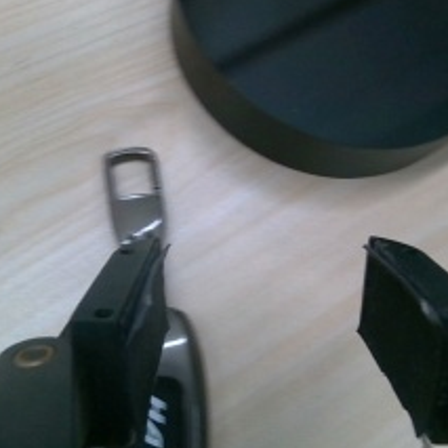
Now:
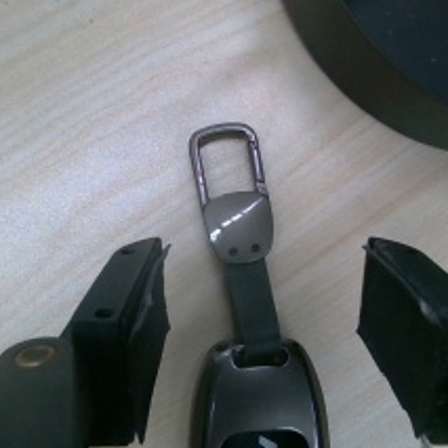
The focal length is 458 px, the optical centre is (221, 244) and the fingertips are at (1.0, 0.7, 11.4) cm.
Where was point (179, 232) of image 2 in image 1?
[90, 229]
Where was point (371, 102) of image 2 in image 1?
[250, 138]
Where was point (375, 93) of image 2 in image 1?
[255, 132]
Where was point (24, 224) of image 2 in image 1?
out of view
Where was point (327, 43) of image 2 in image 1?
[216, 98]
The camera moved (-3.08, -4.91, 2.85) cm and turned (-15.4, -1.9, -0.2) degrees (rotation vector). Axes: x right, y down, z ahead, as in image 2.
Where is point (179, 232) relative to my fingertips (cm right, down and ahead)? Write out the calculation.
In image 1: (90, 229)
Lens distortion: small
Without the rotation = (90, 229) rotated by (15.4, 1.9, 0.2) degrees = (101, 102)
Parallax in y = 102 - 232 = -130 px
Pixels from centre = 102 - 244 = -142 px
Depth = (focal length * move down - pixels from centre * move ahead) / parallax = (458 * (-4.91) - (-142) * 2.85) / (-130) = (-2248.78 - (-404.7)) / (-130) = -1844.08 / (-130) = 14.2 cm
Right of the camera = (x - centre x) * depth / focal length = (179 - 221) * 14.2 / 458 = -1.3 cm
Down from the camera = (y - centre y) * depth / focal length = (232 - 244) * 14.2 / 458 = -0.4 cm
Offset = (right, down, depth) - fingertips = (-1.3, -0.4, 14.2) - (1.0, 0.7, 11.4) = (-2.3, -1.1, 2.8) cm
Is that point where the fingertips would close? no
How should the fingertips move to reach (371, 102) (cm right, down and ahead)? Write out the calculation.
In image 1: (250, 138)
Lens distortion: small
Without the rotation = (250, 138) rotated by (15.4, 1.9, 0.2) degrees = (270, -4)
Parallax in y = -4 - 102 = -106 px
Pixels from centre = -4 - 244 = -248 px
Depth = (focal length * move down - pixels from centre * move ahead) / parallax = (458 * (-4.91) - (-248) * 2.85) / (-106) = (-2248.78 - (-706.8)) / (-106) = -1541.98 / (-106) = 14.5 cm
Right of the camera = (x - centre x) * depth / focal length = (371 - 221) * 14.5 / 458 = 4.7 cm
Down from the camera = (y - centre y) * depth / focal length = (102 - 244) * 14.5 / 458 = -4.5 cm
Offset = (right, down, depth) - fingertips = (4.7, -4.5, 14.5) - (1.0, 0.7, 11.4) = (3.7, -5.2, 3.1) cm
Is that point where the fingertips would close? no
